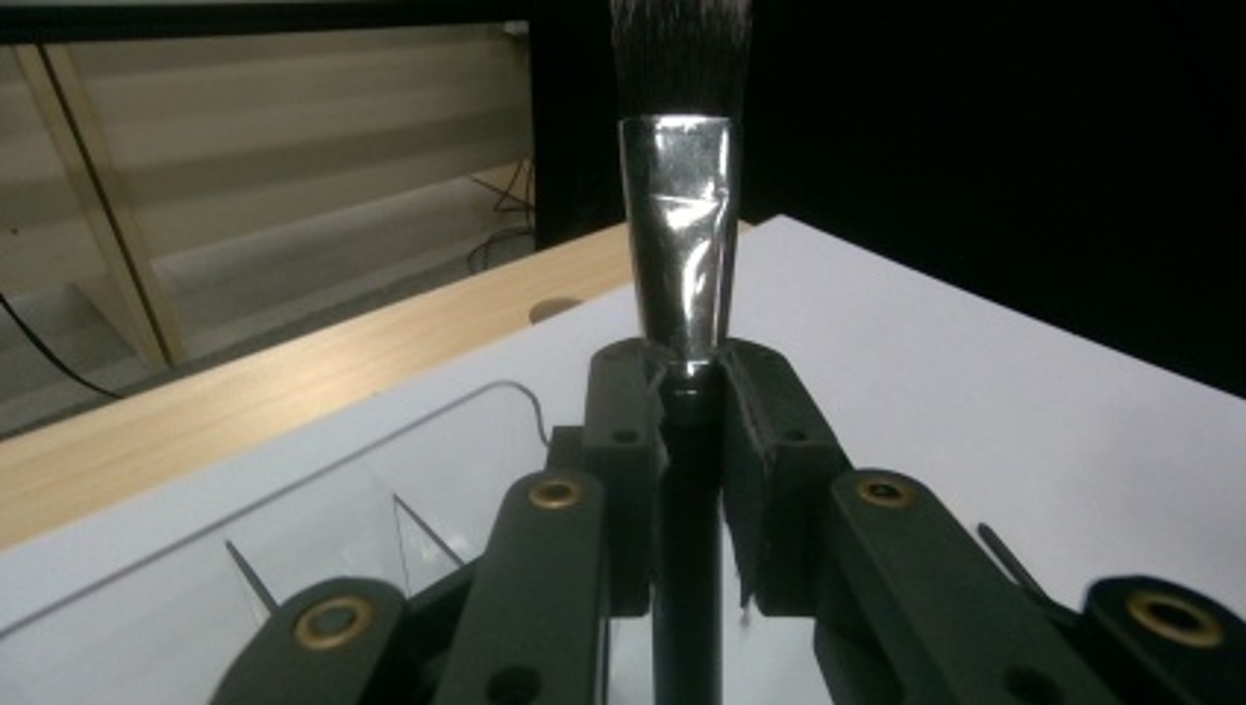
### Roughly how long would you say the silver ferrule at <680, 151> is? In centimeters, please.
approximately 3.3 cm

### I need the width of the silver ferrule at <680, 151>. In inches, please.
approximately 0.5 in

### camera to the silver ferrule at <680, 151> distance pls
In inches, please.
approximately 3.2 in

